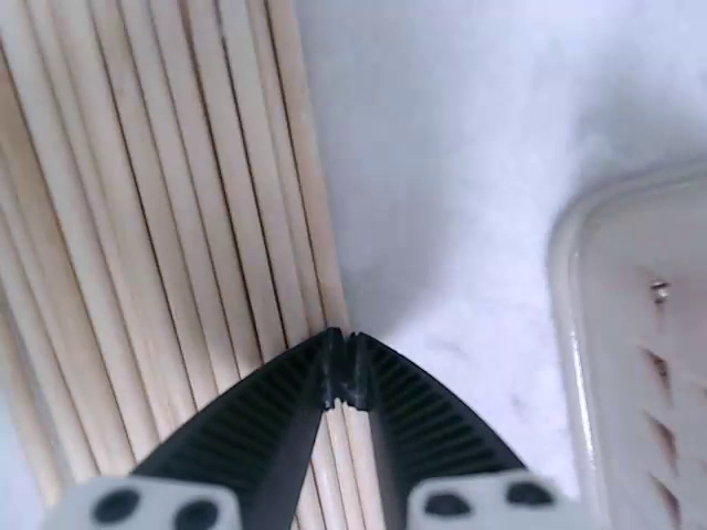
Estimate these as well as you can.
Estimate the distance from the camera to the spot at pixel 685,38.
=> ~11.5 cm
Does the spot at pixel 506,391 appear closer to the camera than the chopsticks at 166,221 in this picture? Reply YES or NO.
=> NO
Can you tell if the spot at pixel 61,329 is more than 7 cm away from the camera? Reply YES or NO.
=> YES
